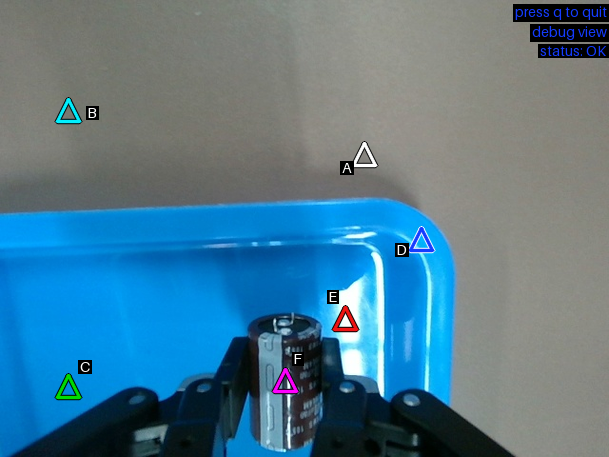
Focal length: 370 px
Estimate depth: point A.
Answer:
Approximately 7.0 in
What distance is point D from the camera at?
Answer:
Approximately 6.0 in
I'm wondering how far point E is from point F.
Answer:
Approximately 2.5 in
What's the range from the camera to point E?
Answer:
Approximately 7.6 in
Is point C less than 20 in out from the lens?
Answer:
Yes
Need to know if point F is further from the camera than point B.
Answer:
No
